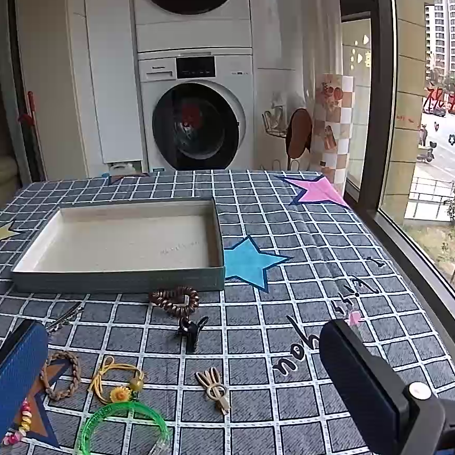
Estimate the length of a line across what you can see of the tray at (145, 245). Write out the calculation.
True size ≈ 30.5 cm
Edges: (26, 248), (222, 243)
Size in the image = √((222 − 26)² + (248 − 243)²) = 196 px
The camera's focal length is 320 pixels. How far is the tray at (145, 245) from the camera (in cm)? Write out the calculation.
Distance from the camera = focal length × true size / size in the image = 320 × 30.5 / 196 = 49.8 cm
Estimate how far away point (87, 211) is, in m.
0.577
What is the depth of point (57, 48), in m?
1.198
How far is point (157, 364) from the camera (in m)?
0.305
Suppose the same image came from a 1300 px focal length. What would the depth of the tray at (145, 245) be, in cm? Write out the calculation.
Distance from the camera = focal length × true size / size in the image = 1300 × 30.5 / 196 = 202.3 cm
